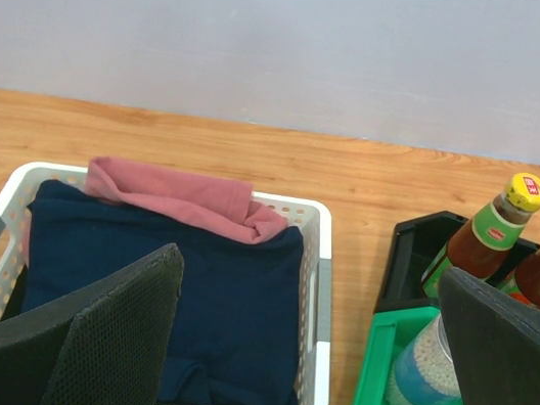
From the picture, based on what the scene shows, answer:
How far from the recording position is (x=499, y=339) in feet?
0.319

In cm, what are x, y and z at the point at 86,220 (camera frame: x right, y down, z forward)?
(-16.3, 1.7, 41.3)

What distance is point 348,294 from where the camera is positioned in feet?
1.552

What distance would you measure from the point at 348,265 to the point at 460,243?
138mm

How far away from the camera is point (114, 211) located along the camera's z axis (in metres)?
0.414

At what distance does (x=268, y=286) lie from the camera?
40.6 centimetres

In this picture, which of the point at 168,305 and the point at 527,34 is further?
the point at 527,34

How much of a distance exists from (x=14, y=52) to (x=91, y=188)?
0.870 ft

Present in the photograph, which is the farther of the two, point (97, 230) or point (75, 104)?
point (75, 104)

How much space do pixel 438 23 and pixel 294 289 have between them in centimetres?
33.7

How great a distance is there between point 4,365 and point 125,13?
520 mm

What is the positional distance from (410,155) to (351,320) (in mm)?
277

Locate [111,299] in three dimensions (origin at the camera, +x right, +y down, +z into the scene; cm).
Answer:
(-3.5, 2.2, 10.2)

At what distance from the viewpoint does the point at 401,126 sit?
60.5 centimetres

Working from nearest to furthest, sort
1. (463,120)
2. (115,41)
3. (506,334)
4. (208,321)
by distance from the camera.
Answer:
(506,334) → (208,321) → (115,41) → (463,120)

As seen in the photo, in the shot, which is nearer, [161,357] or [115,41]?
[161,357]

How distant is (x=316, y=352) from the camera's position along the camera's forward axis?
348 millimetres

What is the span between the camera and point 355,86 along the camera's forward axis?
0.562 metres

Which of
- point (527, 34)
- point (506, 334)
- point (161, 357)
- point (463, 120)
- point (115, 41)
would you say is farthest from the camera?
point (463, 120)

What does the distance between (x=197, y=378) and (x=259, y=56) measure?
14.74 inches

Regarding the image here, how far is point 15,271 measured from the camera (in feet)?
1.386

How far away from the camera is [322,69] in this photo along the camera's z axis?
546 mm

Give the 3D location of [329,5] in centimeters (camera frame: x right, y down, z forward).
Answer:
(6.7, -21.5, 48.5)
